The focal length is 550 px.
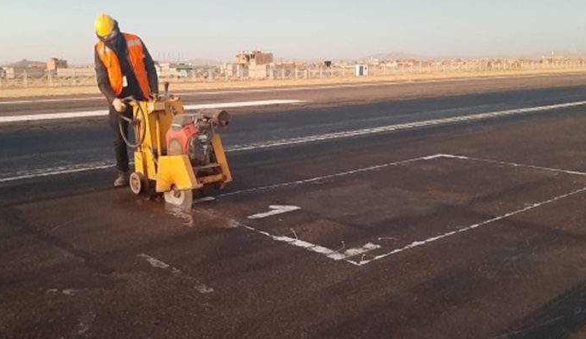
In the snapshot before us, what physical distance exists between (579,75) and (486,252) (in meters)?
59.4

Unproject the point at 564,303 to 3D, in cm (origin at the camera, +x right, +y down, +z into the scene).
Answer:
(198, 98, 405)

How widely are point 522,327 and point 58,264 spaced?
369cm

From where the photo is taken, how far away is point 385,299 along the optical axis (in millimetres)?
4082

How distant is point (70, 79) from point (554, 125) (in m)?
35.0

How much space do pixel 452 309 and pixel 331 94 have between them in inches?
1038

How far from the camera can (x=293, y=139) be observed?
12526 millimetres

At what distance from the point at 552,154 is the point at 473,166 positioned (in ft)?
7.10

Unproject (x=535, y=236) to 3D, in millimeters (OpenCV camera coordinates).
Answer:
(2466, 679, 5659)

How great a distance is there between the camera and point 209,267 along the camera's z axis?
466cm

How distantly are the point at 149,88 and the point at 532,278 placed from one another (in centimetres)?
507

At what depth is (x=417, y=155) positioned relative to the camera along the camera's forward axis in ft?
34.9

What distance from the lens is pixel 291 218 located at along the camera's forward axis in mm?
6208

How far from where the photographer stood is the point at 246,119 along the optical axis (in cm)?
1698

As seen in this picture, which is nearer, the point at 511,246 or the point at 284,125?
the point at 511,246

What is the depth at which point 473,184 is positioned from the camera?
321 inches

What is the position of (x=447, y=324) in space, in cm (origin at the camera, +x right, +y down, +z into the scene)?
(104, 104, 370)

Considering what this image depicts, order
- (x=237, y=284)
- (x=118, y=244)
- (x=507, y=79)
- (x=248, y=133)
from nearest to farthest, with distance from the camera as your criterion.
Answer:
(x=237, y=284), (x=118, y=244), (x=248, y=133), (x=507, y=79)

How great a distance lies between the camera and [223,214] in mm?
6290

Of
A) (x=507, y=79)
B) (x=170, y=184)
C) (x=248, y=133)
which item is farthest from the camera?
(x=507, y=79)

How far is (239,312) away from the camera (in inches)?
150

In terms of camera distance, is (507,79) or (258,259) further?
(507,79)

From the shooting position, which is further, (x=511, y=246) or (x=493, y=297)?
(x=511, y=246)
